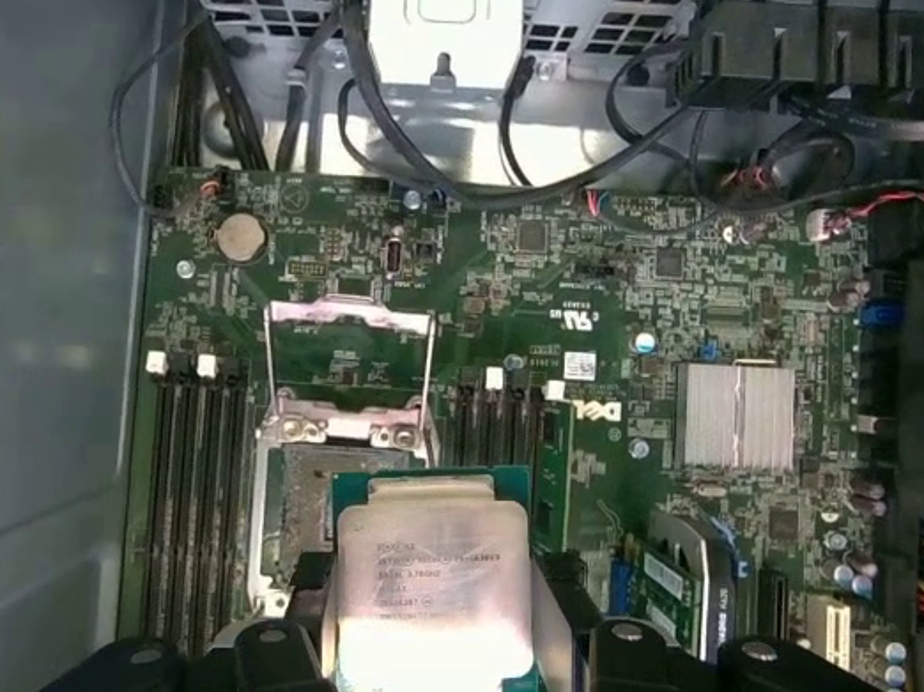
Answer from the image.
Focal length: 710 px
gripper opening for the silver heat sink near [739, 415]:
47 millimetres
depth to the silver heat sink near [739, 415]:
282 millimetres
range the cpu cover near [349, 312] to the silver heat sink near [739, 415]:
163 millimetres
